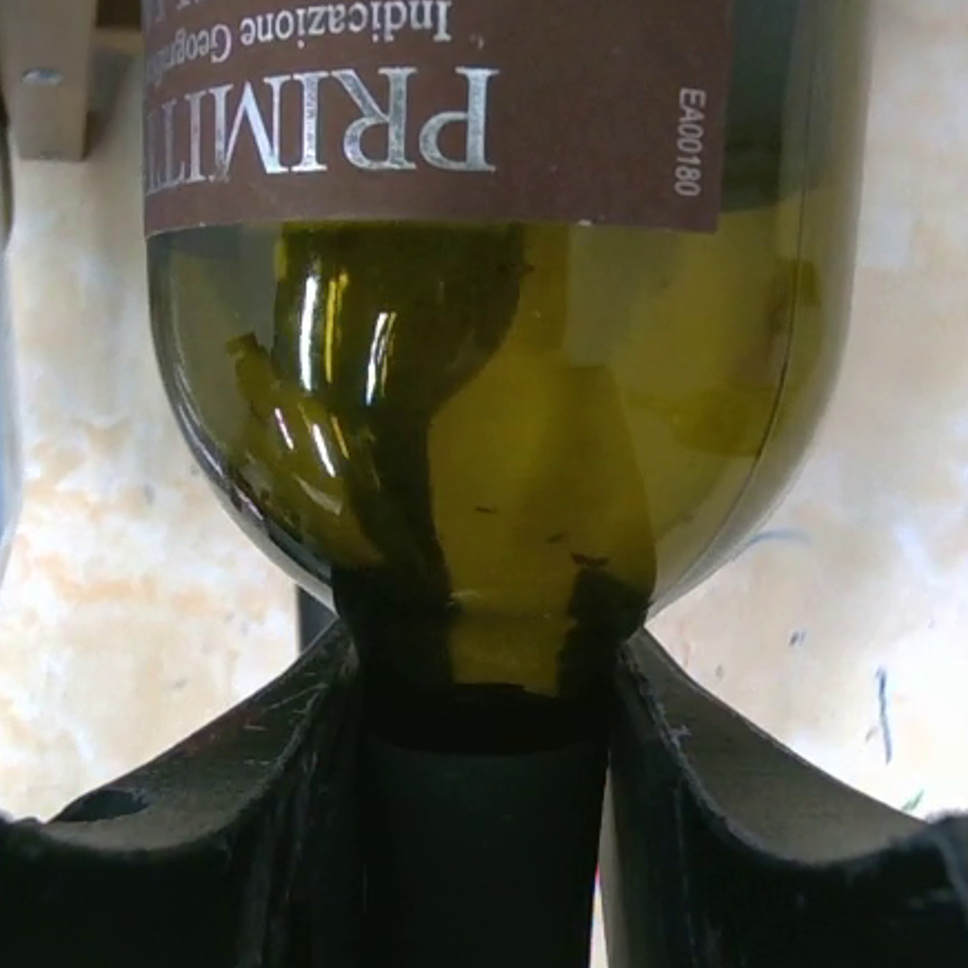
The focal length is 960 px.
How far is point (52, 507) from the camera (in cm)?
35.4
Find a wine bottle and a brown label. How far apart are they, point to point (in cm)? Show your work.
Wine bottle: pixel (502, 156), depth ≈ 8.8 cm
Brown label: pixel (445, 83), depth ≈ 8.7 cm
Gap across the image ≈ 0.8 cm
Depth gap = 8.8 - 8.7 = 0.1 cm
Distance = √(gap across the image² + depth gap²) = √(0.8² + 0.1²) = 0.8 cm
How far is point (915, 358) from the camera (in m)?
0.236
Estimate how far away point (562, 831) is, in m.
0.110
